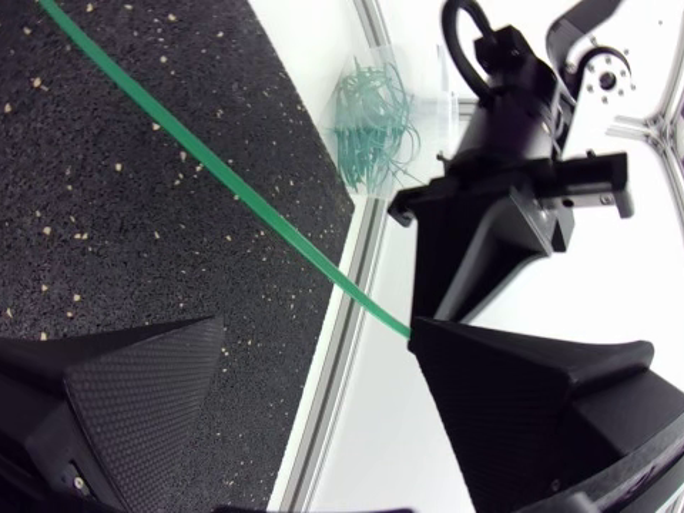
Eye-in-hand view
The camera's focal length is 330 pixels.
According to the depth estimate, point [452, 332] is seventy-nine millimetres from the camera.
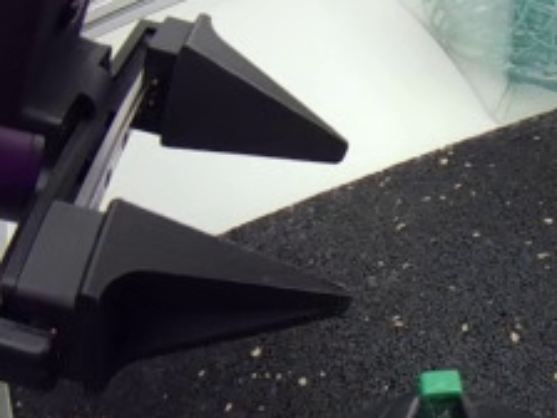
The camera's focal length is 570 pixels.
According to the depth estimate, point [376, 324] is three hundred forty-one millimetres from the camera.
